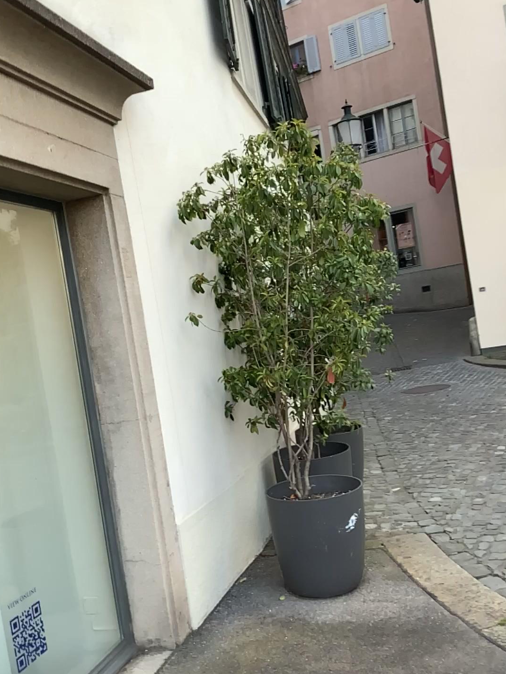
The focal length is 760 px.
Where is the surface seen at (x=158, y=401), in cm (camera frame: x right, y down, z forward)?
(-46, 31, 369)

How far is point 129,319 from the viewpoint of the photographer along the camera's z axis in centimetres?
361

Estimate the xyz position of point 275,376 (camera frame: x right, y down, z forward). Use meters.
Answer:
(0.13, 0.23, 4.31)

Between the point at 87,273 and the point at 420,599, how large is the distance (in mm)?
2280

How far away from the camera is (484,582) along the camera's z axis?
383 cm

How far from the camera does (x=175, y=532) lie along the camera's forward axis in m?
3.70

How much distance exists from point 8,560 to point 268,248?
2184 mm

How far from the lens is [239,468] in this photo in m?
4.72

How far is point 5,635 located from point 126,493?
39.7 inches

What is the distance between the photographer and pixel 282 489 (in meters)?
4.20

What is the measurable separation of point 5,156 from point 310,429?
2.26m

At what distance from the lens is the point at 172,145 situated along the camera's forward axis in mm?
4457

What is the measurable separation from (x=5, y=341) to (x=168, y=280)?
0.89 m

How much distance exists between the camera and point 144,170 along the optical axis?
3982 millimetres

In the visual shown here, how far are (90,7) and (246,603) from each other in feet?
10.1

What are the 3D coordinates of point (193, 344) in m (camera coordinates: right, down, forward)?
(-0.33, 0.04, 4.23)

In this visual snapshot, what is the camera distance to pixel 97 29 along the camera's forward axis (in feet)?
12.1

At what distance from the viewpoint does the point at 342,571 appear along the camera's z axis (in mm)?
3910
